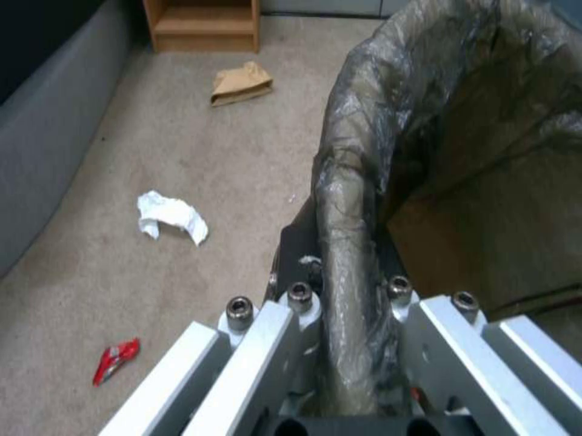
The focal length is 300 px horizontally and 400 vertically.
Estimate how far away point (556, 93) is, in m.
0.155
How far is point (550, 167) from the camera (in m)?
0.176
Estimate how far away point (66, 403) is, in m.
0.459
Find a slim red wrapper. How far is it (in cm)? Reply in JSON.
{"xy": [114, 360], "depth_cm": 49.5}
